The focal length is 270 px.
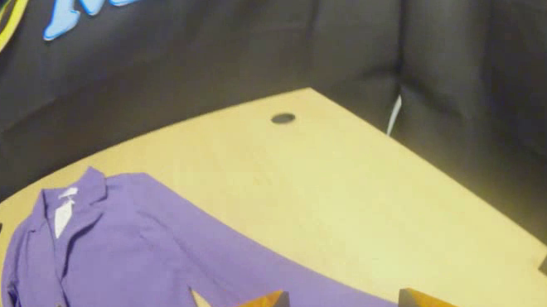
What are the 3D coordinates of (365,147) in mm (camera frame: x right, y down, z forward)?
(158, -13, 437)

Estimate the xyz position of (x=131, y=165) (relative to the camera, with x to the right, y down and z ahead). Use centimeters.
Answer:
(-29.5, 2.0, 48.9)

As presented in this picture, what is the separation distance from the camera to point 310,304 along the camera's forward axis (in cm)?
21.6

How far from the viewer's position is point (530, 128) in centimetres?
35.3

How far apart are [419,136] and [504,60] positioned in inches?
13.04

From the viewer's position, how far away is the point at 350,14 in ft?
1.912

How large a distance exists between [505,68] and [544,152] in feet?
0.740

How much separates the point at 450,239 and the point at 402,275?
0.280 ft

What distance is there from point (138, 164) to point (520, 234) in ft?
2.146

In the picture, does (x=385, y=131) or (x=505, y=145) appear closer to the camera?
(x=505, y=145)

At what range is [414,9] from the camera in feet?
1.697

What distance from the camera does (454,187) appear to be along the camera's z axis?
12.51 inches

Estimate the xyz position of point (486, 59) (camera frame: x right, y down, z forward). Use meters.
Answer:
(0.438, -0.251, 0.406)

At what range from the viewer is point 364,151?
0.430 m

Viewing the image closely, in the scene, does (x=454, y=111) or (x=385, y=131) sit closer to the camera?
(x=454, y=111)

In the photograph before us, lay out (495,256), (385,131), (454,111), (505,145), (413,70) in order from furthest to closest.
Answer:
(385,131)
(413,70)
(454,111)
(505,145)
(495,256)

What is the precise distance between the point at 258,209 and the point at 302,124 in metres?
0.257

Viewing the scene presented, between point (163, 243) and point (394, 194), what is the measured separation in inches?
12.64

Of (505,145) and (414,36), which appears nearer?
(505,145)

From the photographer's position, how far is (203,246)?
0.297 m

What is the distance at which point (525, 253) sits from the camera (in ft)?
0.628

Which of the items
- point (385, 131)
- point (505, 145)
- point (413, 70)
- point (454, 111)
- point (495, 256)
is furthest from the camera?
point (385, 131)

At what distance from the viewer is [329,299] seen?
21.7 cm
